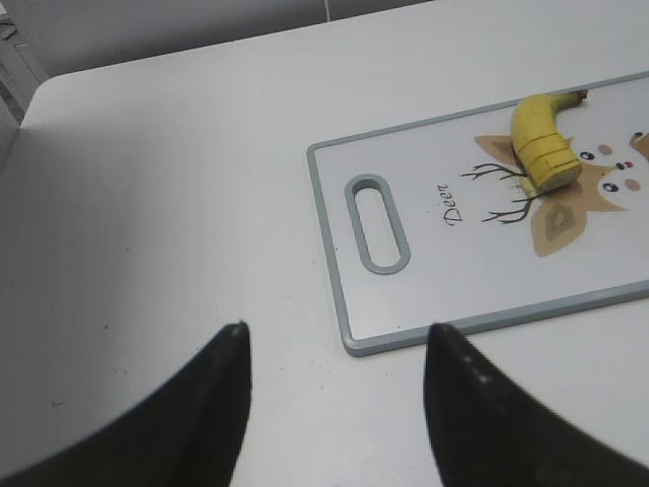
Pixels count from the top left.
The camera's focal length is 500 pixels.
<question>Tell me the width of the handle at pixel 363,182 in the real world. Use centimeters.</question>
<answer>Around 3.8 centimeters, I'd say.</answer>
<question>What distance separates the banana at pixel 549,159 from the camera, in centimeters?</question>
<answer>39.3 centimeters or so.</answer>
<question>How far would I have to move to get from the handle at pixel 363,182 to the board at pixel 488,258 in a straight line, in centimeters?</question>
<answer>About 12.9 centimeters, straight-line.</answer>
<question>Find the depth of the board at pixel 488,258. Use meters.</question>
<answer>Around 0.378 meters.</answer>
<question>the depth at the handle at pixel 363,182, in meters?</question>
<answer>It's about 0.446 meters away.</answer>
